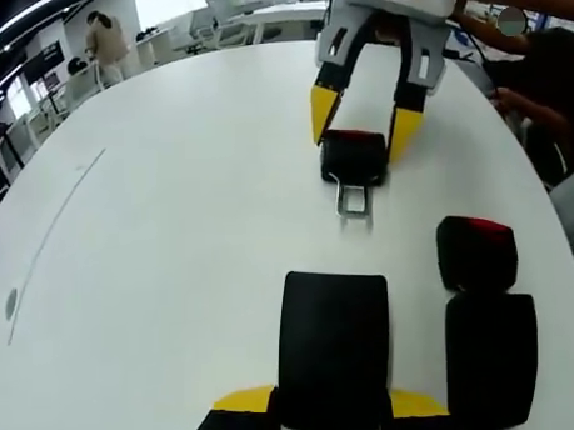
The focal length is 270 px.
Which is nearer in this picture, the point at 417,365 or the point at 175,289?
the point at 417,365

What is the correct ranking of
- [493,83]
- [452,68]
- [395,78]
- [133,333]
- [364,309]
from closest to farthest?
[364,309]
[133,333]
[395,78]
[452,68]
[493,83]

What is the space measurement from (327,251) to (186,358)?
110mm

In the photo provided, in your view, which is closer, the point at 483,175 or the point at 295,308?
the point at 295,308

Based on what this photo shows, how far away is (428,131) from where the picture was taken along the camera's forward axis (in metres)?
0.241

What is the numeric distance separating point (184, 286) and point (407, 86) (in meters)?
0.218

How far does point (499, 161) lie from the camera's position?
20.8cm

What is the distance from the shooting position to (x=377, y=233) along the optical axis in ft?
0.555

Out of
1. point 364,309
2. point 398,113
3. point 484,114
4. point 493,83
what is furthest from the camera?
point 493,83

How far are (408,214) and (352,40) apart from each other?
147mm

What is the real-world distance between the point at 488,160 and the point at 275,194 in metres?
0.214

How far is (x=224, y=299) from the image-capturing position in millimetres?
154

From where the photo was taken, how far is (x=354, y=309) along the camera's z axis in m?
0.105

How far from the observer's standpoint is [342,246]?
0.166 meters

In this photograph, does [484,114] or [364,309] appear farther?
[484,114]

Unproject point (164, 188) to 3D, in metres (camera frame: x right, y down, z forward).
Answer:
(-0.115, -0.029, 0.230)

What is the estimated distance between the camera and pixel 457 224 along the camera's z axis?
135 mm

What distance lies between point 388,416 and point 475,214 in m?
0.169

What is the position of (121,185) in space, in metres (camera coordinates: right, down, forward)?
(-0.181, -0.040, 0.250)

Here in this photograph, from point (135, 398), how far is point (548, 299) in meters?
0.298

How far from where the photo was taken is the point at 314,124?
0.689 ft

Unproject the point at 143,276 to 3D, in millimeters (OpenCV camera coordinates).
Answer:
(-109, 41, 173)

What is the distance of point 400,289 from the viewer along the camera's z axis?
142 millimetres
